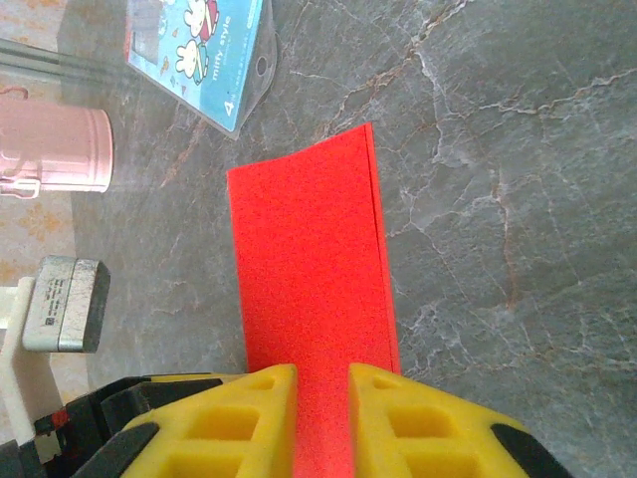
What forward advance puts the fingertips level with the red paper at column 313, row 264, in cm? No need to be exact. Answer in JSON.
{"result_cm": 9}

